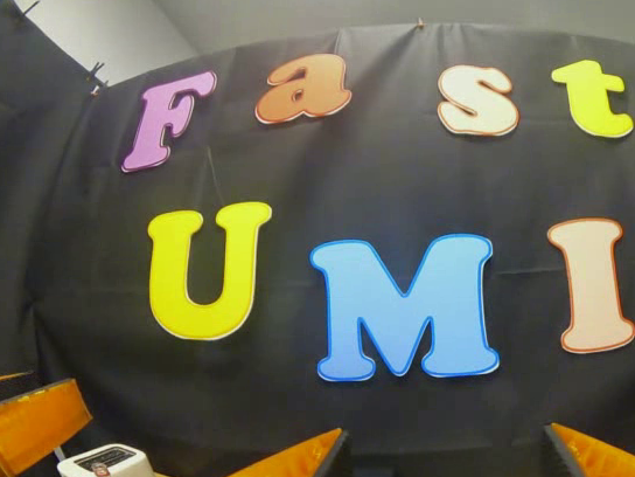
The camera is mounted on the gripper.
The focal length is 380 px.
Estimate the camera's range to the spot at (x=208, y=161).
~867 mm

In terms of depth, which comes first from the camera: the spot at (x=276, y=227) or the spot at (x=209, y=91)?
the spot at (x=276, y=227)

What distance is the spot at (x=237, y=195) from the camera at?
~816 mm

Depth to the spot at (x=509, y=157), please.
~715 mm

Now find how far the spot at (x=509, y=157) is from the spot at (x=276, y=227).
~521 mm

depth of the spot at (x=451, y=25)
~920 mm

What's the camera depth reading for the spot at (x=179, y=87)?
~998 mm

